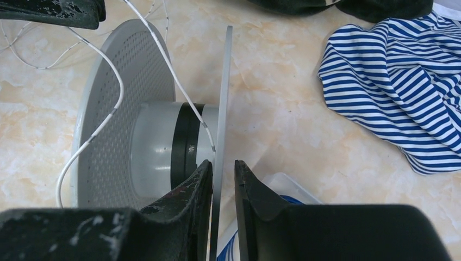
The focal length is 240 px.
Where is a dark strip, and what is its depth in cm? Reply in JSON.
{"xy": [185, 144], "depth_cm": 16.1}
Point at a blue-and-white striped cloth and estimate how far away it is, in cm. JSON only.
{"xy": [389, 73], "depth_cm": 30.4}
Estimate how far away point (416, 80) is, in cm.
28.2
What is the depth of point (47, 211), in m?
0.034
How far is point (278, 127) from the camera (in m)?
0.313
